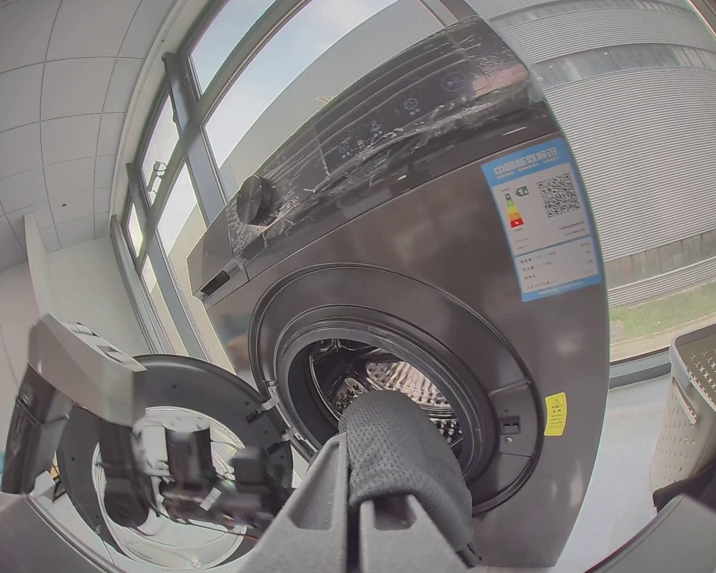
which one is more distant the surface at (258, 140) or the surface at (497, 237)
surface at (258, 140)
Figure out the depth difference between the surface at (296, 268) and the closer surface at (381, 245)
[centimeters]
5.9
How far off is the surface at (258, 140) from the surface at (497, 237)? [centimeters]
138.2
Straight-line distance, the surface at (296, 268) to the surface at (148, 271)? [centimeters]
356.5
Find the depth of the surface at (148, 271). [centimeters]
253.2
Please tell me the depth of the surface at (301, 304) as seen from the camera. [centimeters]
30.0
